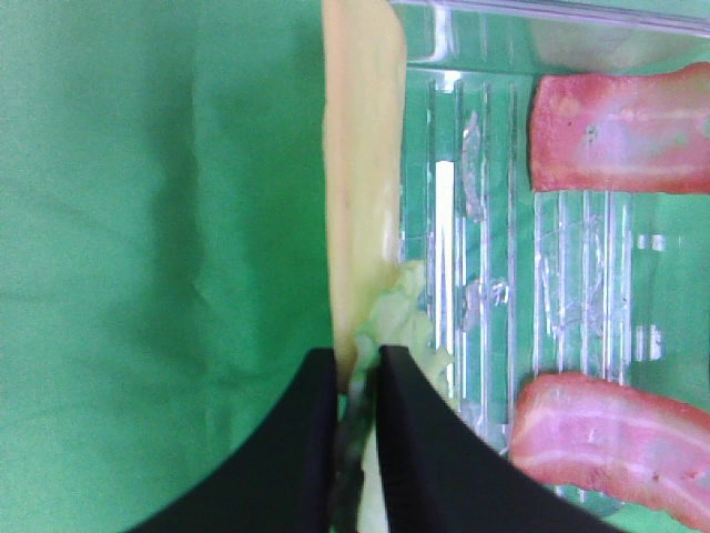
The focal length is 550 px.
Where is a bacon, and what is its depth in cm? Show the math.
Location: (592, 433)
Endpoints: (605, 492), (636, 390)
Size in the image = √((636 − 605)² + (492 − 390)²) = 107 px
True size ≈ 4.2 cm
Distance from the camera = focal length × true size / size in the image = 550 × 4.2 / 107 = 21.6 cm
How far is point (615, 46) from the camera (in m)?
0.184
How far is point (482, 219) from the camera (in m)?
0.201
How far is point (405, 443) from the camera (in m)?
0.082
